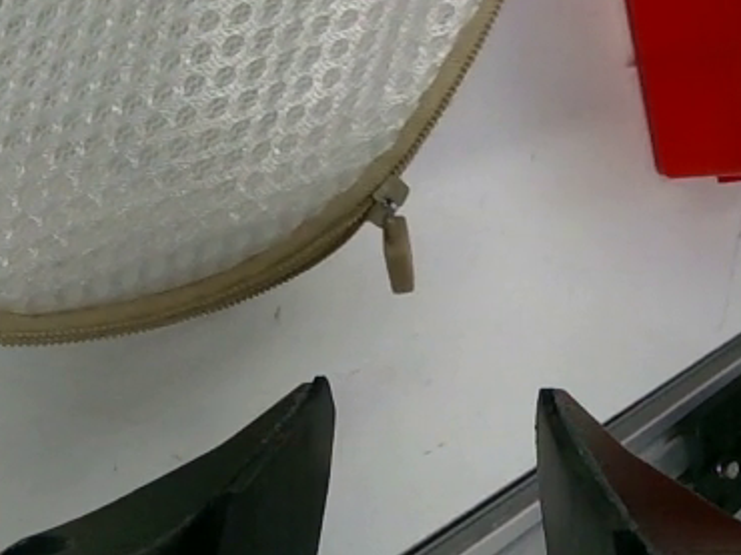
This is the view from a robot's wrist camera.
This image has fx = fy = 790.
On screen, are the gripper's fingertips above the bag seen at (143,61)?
No

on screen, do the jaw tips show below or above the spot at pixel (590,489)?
Above

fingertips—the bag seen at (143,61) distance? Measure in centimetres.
Around 7.7 cm

